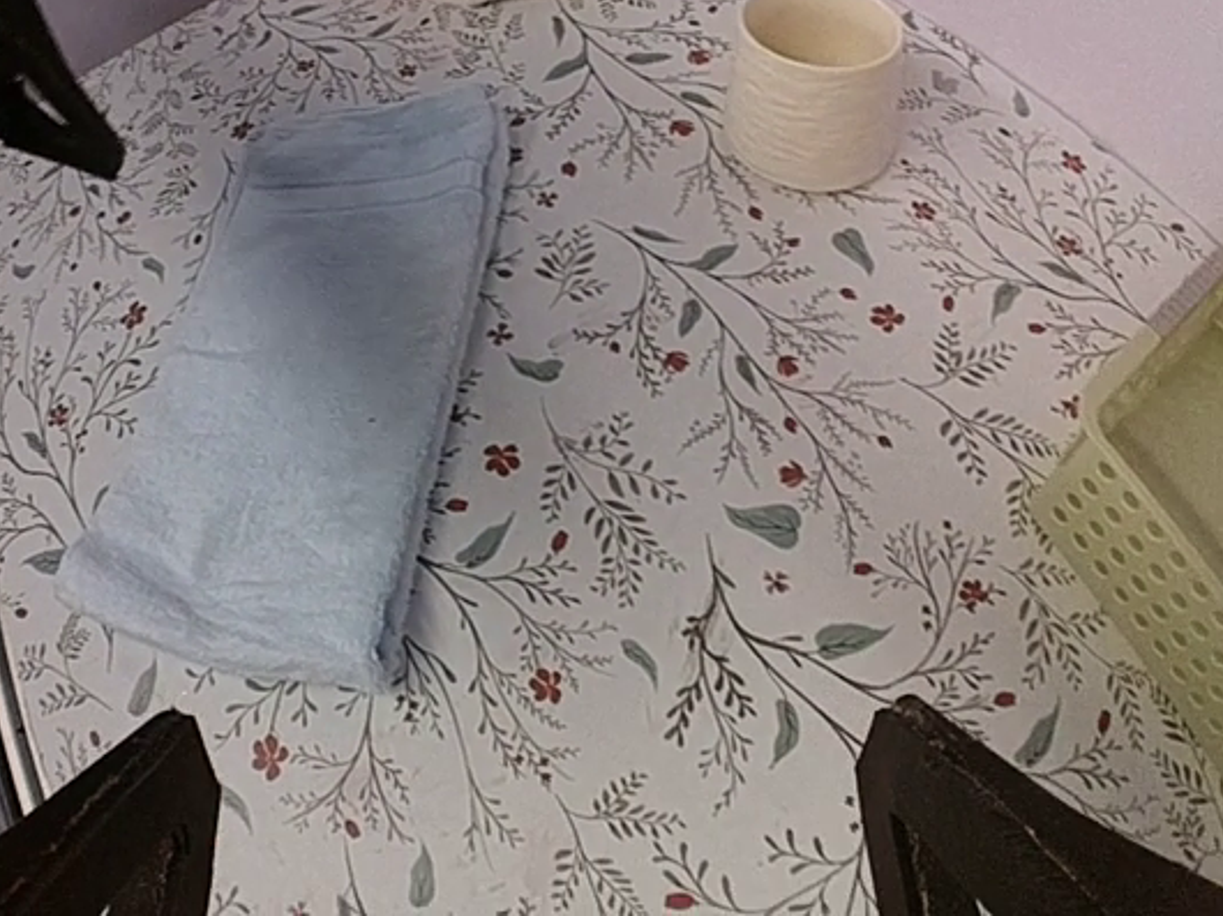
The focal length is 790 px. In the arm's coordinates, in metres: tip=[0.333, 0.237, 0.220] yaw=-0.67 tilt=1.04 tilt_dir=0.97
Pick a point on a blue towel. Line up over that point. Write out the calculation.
Blue towel: pixel (254, 541)
Spot straight below the gripper: (610, 801)
Error right in the picture ≈ -0.152 m
Error up in the picture ≈ 0.113 m
Picture right, in the arm's axes = (cos(yaw), sin(yaw)) = (cos(-0.67), sin(-0.67)) = (0.784, -0.621)
Picture up, in the arm's axes = (-sin(yaw), cos(yaw)) = (0.621, 0.784)
Move = error right · picture right + error up · picture up = -0.152 · (0.784, -0.621) + 0.113 · (0.621, 0.784) = (-0.049, 0.183) m
Target = tip + move = (0.333, 0.237) + (-0.049, 0.183) = (0.284, 0.420) m
Length of the move = √((-0.049)² + 0.183²) = 0.189 m
Lined up to begin with (within 0.02 m)? 0.189 ≥ 0.02, so no
